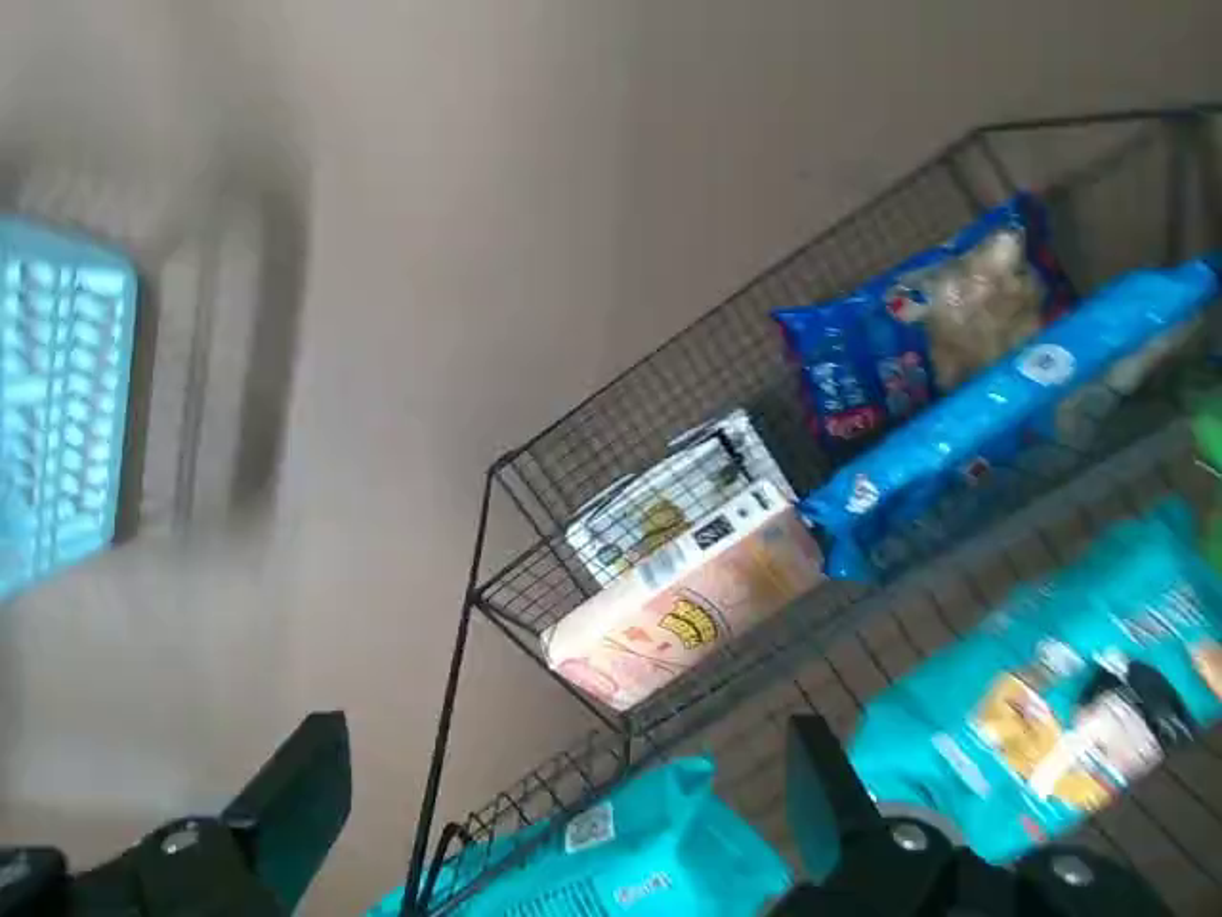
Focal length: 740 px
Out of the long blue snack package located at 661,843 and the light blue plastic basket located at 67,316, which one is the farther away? The light blue plastic basket
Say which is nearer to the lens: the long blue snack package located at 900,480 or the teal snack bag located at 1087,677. The teal snack bag
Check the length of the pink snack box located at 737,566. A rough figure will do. 152 mm
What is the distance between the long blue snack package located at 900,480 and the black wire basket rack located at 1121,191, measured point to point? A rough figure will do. 330 mm
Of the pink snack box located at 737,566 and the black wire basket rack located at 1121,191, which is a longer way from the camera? The black wire basket rack
